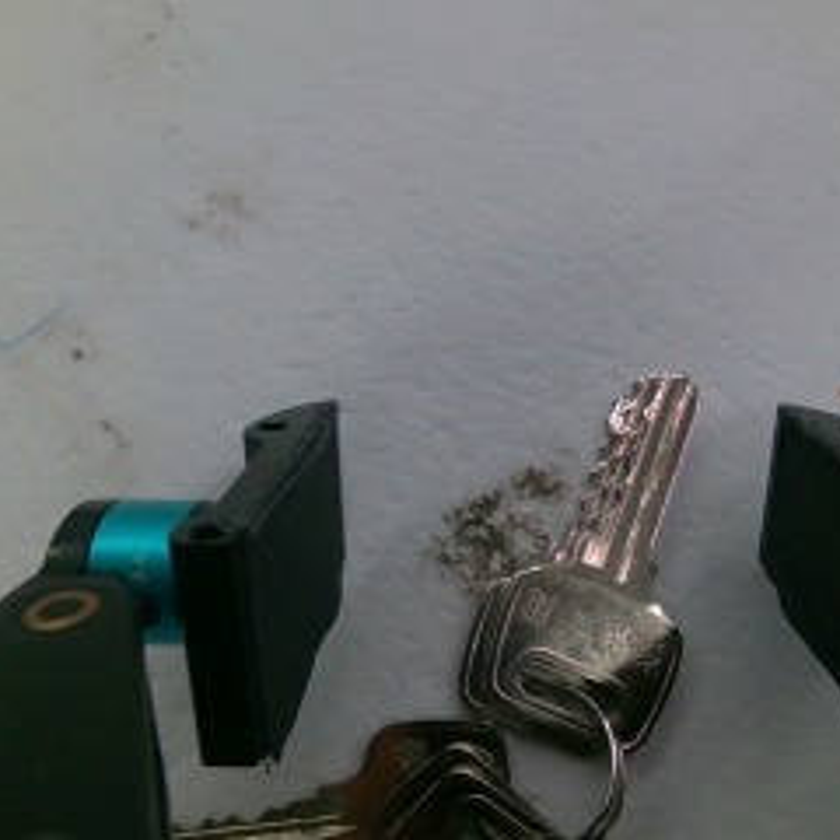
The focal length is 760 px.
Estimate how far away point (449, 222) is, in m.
0.126
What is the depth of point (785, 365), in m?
0.116
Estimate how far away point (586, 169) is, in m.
0.127
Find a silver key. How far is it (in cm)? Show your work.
Position in the image: (582, 631)
Edges: (547, 734), (667, 375)
Size in pixels = sqrt((667 - 547)^2 + (734 - 375)^2) = 379 px
Actual size: about 5.4 cm
Depth = focal length * actual size / size in pixels = 760 * 5.4 / 379 = 10.8 cm
